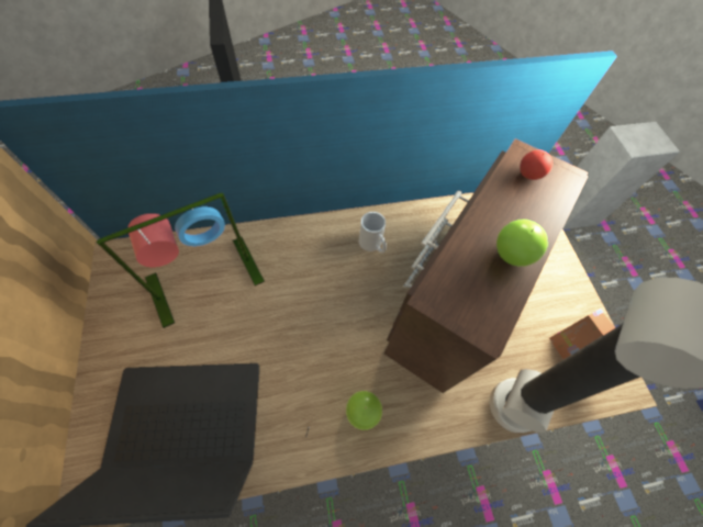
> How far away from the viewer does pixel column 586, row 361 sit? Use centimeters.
56.5
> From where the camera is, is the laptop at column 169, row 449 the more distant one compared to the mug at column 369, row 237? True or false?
False.
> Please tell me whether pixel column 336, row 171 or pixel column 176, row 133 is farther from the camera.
pixel column 336, row 171
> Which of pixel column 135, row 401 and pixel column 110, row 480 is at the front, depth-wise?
pixel column 110, row 480
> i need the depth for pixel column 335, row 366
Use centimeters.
92.4
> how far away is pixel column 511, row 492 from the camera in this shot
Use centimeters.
155.5
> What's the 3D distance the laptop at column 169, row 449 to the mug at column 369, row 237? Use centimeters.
67.9
